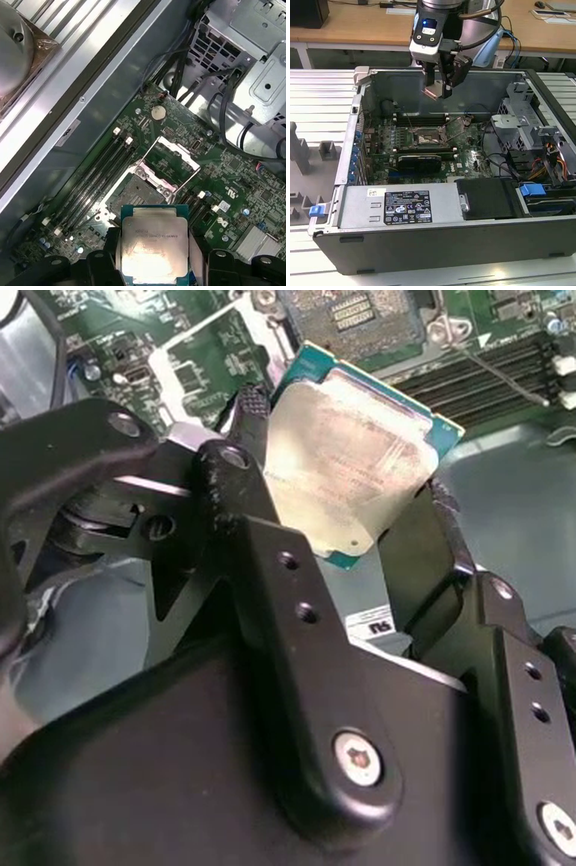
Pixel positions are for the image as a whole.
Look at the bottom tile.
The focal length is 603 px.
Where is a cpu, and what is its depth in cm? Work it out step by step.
Location: (346, 452)
Edge pixels: (268, 420), (406, 501)
Apparent size = sqrt((406 - 268)**2 + (501 - 420)**2) = 160 px
Actual size ~ 3.9 cm
Depth = focal length * actual size / apparent size = 603 * 3.9 / 160 = 14.7 cm
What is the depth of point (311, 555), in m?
0.088
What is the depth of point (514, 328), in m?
0.291
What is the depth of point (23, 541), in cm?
8.2
